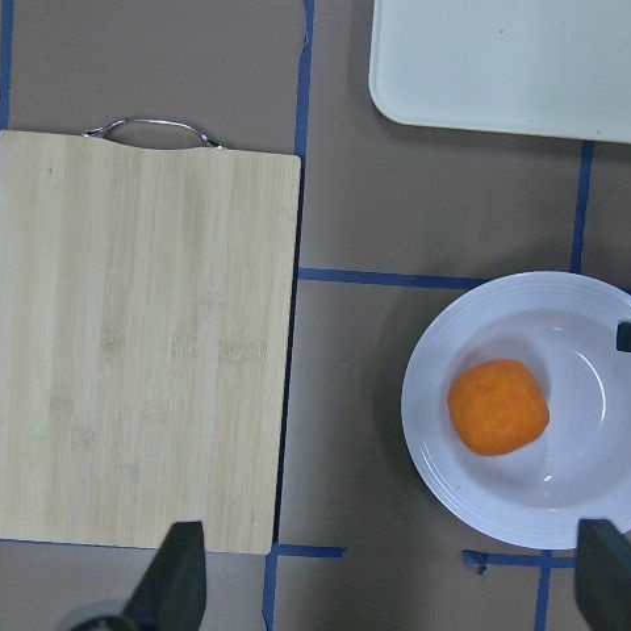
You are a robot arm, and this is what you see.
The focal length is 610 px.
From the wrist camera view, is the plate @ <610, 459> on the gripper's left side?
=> nope
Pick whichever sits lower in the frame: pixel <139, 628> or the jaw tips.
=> pixel <139, 628>
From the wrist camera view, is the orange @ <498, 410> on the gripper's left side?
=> nope
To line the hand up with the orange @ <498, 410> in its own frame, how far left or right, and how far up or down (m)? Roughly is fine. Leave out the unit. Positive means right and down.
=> 0.11, 0.05
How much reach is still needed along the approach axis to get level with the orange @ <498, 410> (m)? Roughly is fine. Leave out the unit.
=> 0.31
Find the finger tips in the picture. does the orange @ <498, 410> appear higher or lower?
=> higher
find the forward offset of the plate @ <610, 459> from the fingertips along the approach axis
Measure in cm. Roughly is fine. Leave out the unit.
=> 35
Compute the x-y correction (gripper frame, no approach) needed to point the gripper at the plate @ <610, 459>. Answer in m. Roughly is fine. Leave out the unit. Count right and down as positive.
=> 0.22, 0.10
